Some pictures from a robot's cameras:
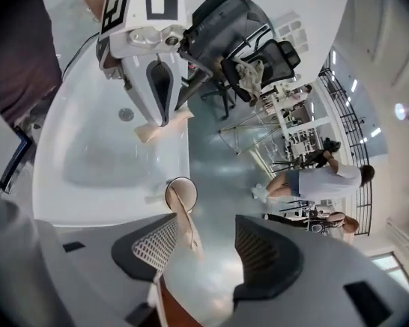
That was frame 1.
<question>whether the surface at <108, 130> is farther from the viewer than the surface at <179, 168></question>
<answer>No</answer>
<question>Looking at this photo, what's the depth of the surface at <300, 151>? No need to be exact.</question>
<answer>That's 388 cm.</answer>
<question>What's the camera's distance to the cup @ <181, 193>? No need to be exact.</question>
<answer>It's roughly 26 cm from the lens.</answer>
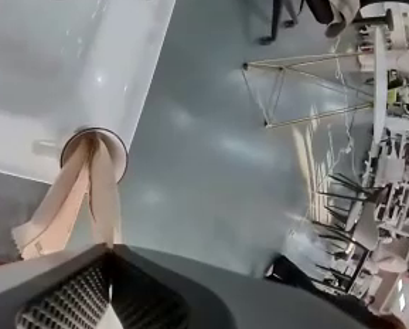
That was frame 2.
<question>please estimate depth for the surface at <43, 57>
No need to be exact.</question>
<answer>Roughly 21 cm from the viewpoint.</answer>
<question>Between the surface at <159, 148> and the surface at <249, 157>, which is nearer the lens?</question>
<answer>The surface at <159, 148>.</answer>
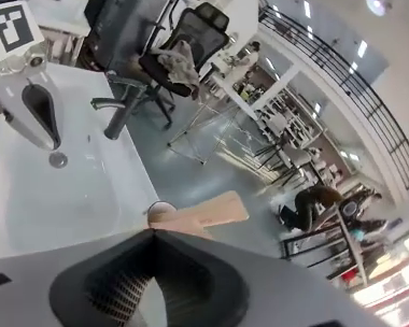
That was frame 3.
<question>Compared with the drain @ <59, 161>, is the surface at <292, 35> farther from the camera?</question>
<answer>Yes</answer>
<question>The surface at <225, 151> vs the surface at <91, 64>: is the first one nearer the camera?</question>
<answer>No</answer>
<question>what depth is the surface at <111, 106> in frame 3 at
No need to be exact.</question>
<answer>The depth is 31 cm.</answer>
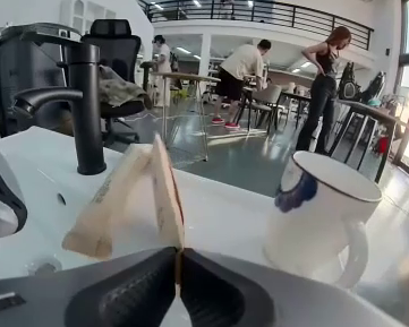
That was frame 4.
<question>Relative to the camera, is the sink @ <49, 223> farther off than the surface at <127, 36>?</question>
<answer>No</answer>
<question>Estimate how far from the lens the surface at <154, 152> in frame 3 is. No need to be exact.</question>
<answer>Roughly 125 cm from the viewpoint.</answer>
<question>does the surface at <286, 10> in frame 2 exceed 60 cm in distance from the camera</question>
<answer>Yes</answer>
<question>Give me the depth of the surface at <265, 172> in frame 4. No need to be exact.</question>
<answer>Around 148 cm.</answer>
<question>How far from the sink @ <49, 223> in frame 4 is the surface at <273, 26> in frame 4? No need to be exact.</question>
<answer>Just about 627 cm.</answer>
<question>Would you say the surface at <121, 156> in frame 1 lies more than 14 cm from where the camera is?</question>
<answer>Yes</answer>
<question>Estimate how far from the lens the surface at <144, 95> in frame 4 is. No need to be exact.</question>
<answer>That's 114 cm.</answer>
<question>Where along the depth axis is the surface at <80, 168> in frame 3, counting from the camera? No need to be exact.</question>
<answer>I'd estimate 30 cm.</answer>
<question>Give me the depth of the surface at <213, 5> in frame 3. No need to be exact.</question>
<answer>I'd say 223 cm.</answer>
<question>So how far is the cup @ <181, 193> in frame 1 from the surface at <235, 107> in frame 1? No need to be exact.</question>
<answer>Roughly 188 cm in a straight line.</answer>
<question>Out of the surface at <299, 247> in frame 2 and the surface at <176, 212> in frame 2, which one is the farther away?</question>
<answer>The surface at <299, 247> in frame 2 is more distant.</answer>
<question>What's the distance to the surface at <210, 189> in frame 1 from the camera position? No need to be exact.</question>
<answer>Roughly 109 cm from the viewpoint.</answer>
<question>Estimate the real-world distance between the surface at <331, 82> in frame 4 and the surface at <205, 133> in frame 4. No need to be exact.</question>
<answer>My estimate is 155 cm.</answer>
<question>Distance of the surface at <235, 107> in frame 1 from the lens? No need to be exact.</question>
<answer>About 173 cm.</answer>
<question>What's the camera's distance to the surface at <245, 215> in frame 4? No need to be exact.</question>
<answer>Depth: 20 cm.</answer>
